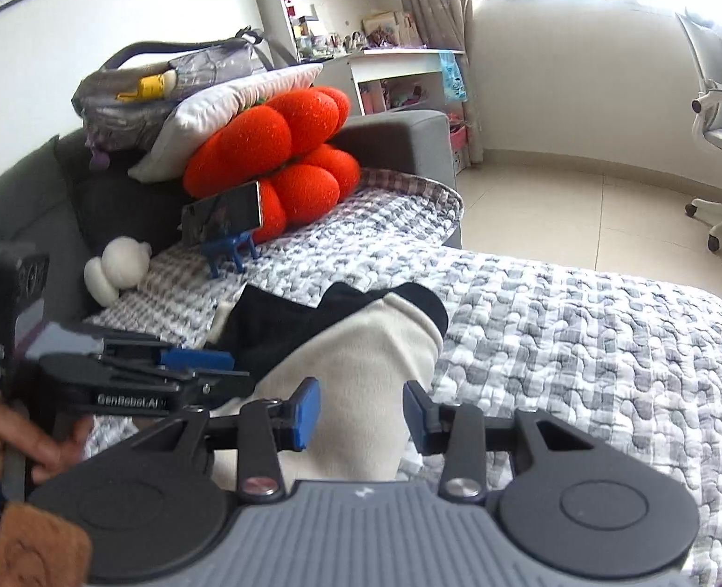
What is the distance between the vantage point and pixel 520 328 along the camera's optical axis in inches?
11.19

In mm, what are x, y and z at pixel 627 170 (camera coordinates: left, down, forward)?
(-1522, -715, 1457)

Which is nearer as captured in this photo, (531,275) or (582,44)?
(531,275)

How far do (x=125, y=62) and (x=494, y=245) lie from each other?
51.47 inches

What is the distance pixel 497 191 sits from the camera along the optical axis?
161.5 centimetres

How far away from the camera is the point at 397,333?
0.712 ft

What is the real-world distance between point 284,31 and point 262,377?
4.688 feet

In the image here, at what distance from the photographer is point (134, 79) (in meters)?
0.497

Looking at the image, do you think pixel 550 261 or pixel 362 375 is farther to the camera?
pixel 550 261

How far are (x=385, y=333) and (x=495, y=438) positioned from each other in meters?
0.139

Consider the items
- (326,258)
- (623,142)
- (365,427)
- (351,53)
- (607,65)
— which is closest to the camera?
(365,427)

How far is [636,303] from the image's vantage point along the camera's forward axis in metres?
0.265

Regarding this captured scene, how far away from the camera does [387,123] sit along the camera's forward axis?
659 mm

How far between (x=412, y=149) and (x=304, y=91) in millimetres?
242

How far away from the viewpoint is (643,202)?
1245 mm

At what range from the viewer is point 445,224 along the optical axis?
0.641 metres

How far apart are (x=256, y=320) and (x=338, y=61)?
118.3cm

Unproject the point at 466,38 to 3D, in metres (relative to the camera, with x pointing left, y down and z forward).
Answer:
(-0.625, -1.529, 1.590)

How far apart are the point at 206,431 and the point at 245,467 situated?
0.072ft

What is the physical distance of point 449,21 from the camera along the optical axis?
147.5 centimetres

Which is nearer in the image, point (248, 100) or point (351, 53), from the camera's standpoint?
point (248, 100)

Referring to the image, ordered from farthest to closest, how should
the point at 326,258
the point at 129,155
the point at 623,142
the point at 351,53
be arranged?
the point at 623,142, the point at 351,53, the point at 129,155, the point at 326,258

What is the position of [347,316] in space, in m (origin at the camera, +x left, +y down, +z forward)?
(0.009, 0.015, 0.236)
